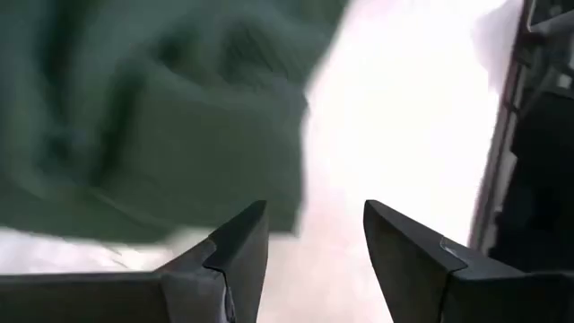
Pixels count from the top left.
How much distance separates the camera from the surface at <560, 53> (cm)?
Roughly 25.9 centimeters.

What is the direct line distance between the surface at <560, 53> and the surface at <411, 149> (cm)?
Around 16.4 centimeters.

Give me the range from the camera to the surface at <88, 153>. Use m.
Estimated at 0.165 meters.

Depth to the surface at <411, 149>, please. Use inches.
Maybe 9.8 inches.

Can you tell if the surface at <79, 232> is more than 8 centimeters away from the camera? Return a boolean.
True

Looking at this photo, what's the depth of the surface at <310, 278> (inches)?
Approximately 8.3 inches.

